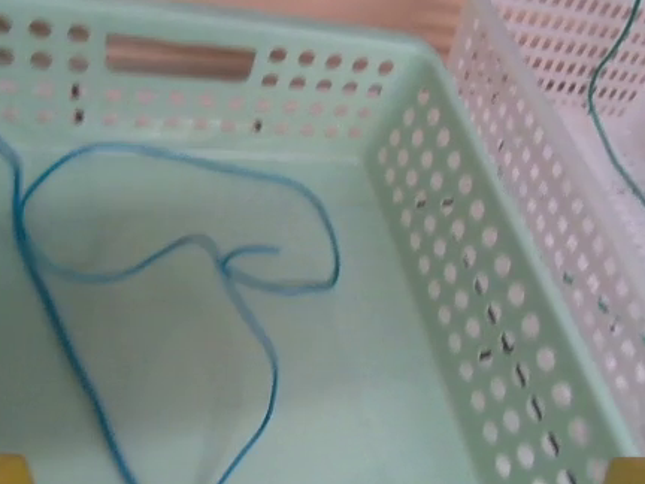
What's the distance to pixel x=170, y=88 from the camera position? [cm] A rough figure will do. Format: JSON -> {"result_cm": 28}
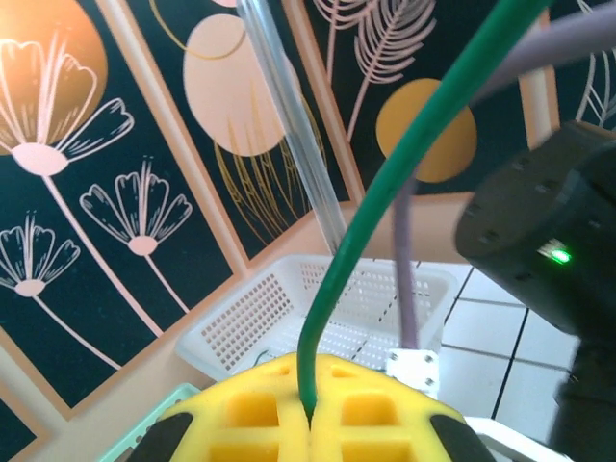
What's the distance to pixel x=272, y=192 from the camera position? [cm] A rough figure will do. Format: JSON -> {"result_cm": 76}
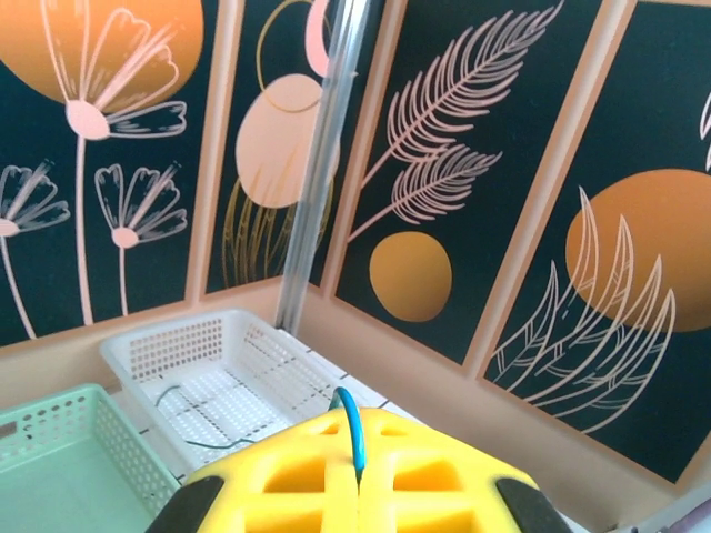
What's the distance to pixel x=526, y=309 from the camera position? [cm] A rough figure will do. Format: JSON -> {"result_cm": 73}
